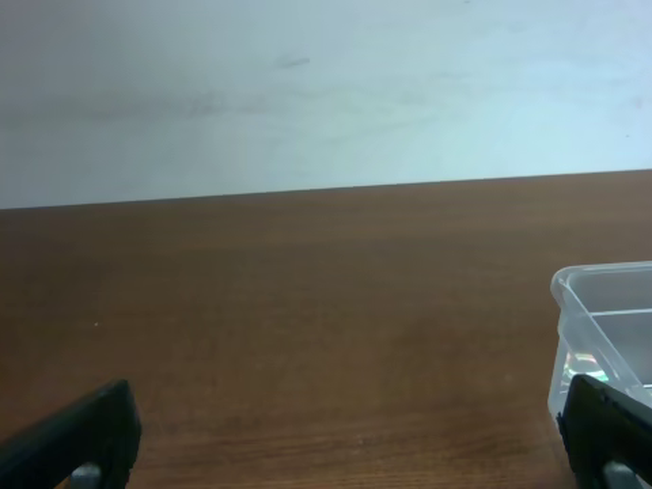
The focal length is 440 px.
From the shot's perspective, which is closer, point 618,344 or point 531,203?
point 618,344

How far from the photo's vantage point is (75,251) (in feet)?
1.71

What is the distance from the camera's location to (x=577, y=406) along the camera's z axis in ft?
0.28

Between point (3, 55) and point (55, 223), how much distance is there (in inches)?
8.11

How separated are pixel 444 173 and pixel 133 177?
0.43 meters

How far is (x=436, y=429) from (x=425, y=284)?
0.16m

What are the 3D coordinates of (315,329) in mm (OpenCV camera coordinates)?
(-8, 71, 371)

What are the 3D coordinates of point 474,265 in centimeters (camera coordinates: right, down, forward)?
(14.9, 2.1, 43.3)

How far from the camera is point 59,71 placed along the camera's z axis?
0.55m

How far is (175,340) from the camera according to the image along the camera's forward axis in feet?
1.23

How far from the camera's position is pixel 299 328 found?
0.37m

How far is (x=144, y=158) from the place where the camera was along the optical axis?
608mm

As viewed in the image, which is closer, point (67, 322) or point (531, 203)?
point (67, 322)

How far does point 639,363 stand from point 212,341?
1.027ft

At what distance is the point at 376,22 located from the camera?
0.52m

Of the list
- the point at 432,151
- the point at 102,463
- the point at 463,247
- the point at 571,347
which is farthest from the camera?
the point at 432,151

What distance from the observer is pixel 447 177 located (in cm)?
61.5

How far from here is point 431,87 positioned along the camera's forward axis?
1.821 ft

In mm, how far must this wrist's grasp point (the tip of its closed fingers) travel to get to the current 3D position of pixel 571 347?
187

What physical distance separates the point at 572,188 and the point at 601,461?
1.883ft

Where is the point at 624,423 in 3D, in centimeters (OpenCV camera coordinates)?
(5.1, 3.0, 7.1)

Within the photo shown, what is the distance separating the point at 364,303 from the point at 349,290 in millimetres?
24

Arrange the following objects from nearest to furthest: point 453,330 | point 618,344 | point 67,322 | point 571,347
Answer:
point 571,347, point 618,344, point 453,330, point 67,322

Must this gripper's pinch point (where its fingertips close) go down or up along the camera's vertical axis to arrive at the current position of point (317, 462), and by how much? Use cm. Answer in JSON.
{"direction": "down", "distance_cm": 9.8}

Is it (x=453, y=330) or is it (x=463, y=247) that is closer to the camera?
(x=453, y=330)

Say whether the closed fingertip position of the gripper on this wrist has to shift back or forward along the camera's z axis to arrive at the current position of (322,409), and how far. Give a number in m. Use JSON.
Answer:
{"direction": "forward", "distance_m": 0.204}

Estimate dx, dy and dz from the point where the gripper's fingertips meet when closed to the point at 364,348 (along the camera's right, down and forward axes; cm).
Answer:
(2.6, 4.8, 25.1)
